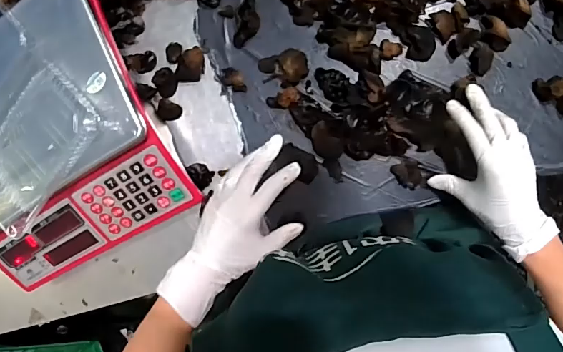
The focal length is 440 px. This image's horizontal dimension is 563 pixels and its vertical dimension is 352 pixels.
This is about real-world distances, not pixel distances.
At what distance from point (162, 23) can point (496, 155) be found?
402 millimetres

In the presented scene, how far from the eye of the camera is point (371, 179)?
0.499 metres

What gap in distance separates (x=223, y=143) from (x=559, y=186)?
856 mm

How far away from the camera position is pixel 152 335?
397 mm

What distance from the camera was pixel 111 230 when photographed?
0.483m

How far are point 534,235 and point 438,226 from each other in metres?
0.099

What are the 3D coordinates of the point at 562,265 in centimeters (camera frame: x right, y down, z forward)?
(27.3, 7.8, 35.5)

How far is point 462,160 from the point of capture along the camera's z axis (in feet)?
1.588

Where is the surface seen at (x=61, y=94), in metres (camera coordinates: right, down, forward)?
(-0.226, -0.089, 0.410)

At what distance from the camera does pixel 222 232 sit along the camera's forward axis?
42.6cm

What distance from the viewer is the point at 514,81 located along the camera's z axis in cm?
47.0

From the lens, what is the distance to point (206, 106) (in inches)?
20.08

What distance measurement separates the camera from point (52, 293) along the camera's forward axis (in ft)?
1.796

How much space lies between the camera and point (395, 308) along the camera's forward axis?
0.798 feet

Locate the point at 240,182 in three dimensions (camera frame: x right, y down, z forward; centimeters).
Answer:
(-4.1, 0.7, 44.5)
